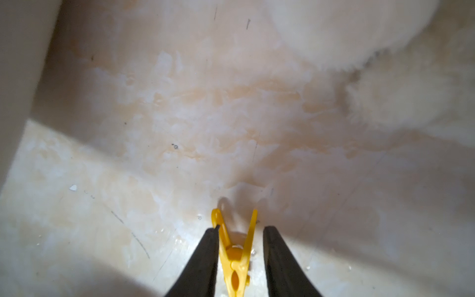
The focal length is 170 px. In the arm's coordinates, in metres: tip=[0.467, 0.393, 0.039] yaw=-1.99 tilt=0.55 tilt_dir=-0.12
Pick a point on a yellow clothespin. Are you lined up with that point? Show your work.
Yellow clothespin: pixel (235, 259)
Where the gripper would land: (248, 237)
Gap right in the image ≈ -0.008 m
Gap up in the image ≈ -0.014 m
Image right, in the arm's axes = (cos(yaw), sin(yaw)) = (cos(-1.99), sin(-1.99)) = (-0.407, -0.913)
Image up, in the arm's axes = (-sin(yaw), cos(yaw)) = (0.913, -0.407)
Move = gap right * image right + gap up * image up = -0.008 * (-0.407, -0.913) + (-0.014) * (0.913, -0.407) = (-0.010, 0.013) m
New position = tip + move = (0.467, 0.393) + (-0.010, 0.013) = (0.457, 0.406) m
Distance to move = sqrt((-0.010)^2 + 0.013^2) = 0.016 m
Lined up (within 0.02 m)? 0.016 < 0.02, so yes
